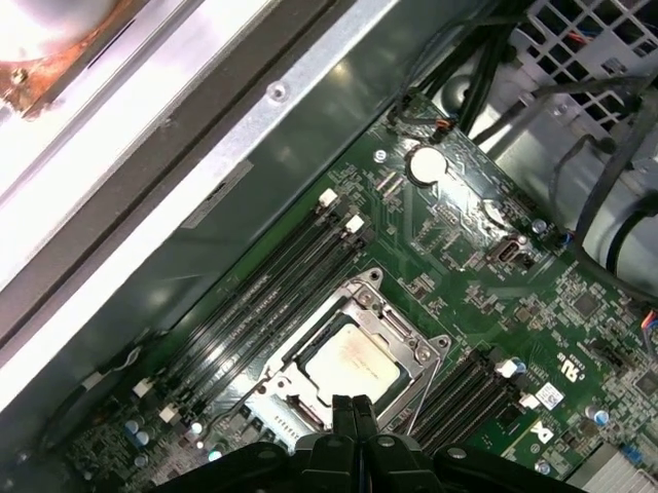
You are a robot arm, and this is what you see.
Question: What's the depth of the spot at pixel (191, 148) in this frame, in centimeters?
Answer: ~8.9 cm

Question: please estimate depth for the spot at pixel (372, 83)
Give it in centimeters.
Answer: ~17.4 cm

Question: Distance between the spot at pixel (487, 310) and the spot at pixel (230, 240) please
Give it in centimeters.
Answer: ~15.0 cm

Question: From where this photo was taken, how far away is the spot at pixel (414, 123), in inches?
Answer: ~9.0 in

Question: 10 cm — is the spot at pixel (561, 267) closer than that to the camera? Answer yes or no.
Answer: No

